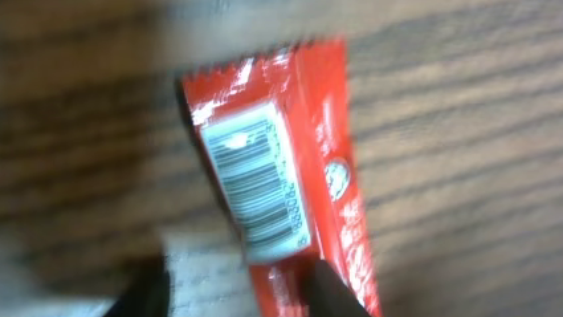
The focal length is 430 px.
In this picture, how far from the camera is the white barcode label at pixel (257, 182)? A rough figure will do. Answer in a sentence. Seen from the camera, the white barcode label at pixel (257, 182) lies at a depth of 4 in.
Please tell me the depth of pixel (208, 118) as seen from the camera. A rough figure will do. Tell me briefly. The camera's distance to pixel (208, 118) comes out to 3 in.
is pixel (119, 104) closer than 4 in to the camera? Yes
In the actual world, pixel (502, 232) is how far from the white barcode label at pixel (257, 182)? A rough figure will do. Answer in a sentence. The distance of pixel (502, 232) from the white barcode label at pixel (257, 182) is about 3 in.
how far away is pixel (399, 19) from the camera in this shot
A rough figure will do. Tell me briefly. Pixel (399, 19) appears at a camera distance of 4 in.
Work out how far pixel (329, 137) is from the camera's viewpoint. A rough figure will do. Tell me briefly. The camera sees pixel (329, 137) at a depth of 4 in.
